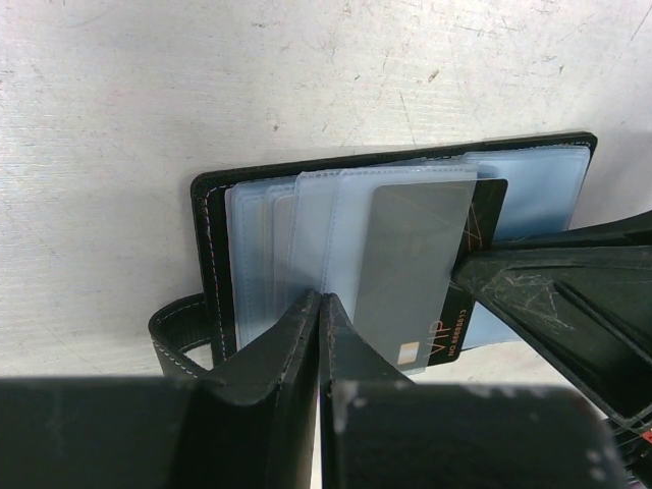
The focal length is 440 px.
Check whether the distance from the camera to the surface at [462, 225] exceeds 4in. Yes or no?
yes
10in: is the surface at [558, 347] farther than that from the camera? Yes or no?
no
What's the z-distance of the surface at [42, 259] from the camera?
about 4.7in
